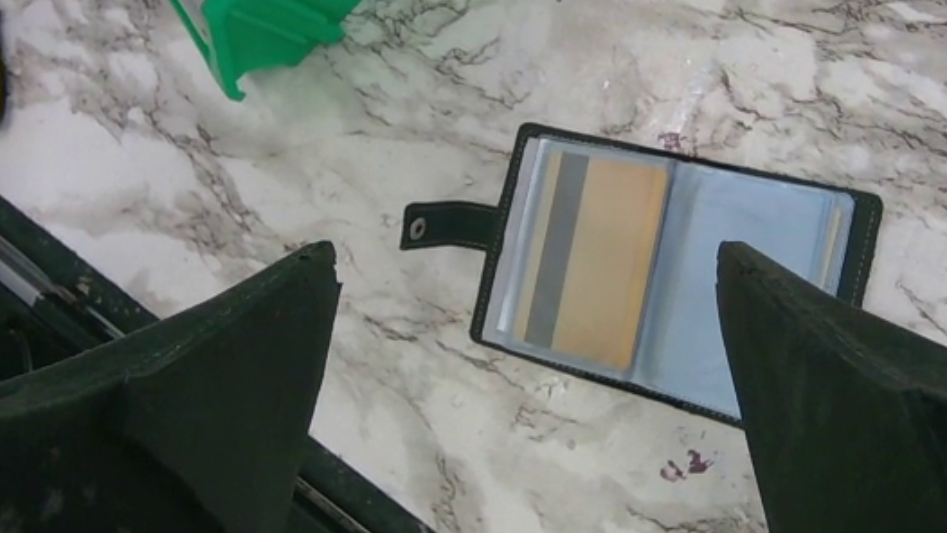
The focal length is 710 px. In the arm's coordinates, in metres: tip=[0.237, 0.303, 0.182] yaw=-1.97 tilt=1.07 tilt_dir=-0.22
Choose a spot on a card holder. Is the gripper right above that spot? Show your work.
Card holder: pixel (604, 234)
Going straight down, the gripper lands at: (653, 275)
Error right in the image ~ -0.022 m
Error up in the image ~ 0.018 m
Image right, in the arm's axes = (cos(yaw), sin(yaw)) = (cos(-1.97), sin(-1.97)) = (-0.389, -0.921)
Image up, in the arm's axes = (-sin(yaw), cos(yaw)) = (0.921, -0.389)
Move = error right * image right + error up * image up = -0.022 * (-0.389, -0.921) + 0.018 * (0.921, -0.389) = (0.025, 0.013) m
Goal = tip + move = (0.237, 0.303) + (0.025, 0.013) = (0.262, 0.316) m
Distance to move = sqrt(0.025**2 + 0.013**2) = 0.028 m
Lined up (within 0.02 m)? 0.028 >= 0.02, so no
